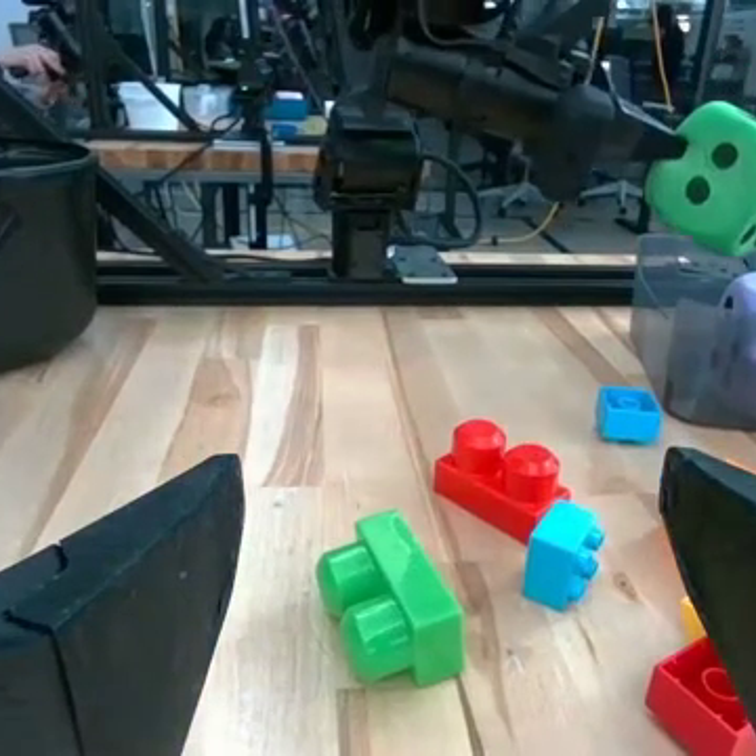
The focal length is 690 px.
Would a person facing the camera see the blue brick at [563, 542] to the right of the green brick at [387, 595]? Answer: no
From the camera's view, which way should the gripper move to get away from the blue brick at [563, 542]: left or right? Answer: left
